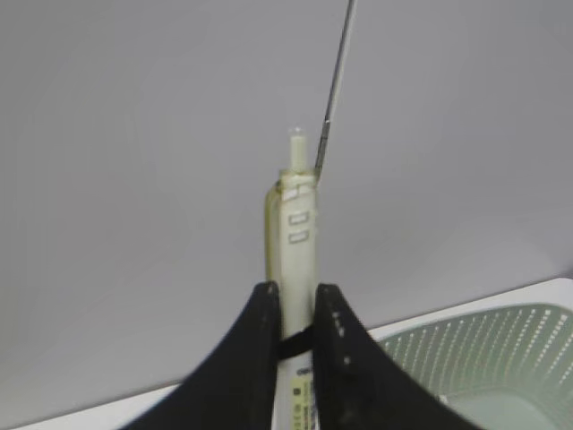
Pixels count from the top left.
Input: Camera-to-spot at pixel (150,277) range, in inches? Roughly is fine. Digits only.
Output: 11
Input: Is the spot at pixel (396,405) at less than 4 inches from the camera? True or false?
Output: true
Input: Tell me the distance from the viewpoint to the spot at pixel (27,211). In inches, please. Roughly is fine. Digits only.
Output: 9
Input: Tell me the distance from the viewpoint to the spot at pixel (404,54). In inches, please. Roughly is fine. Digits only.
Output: 11
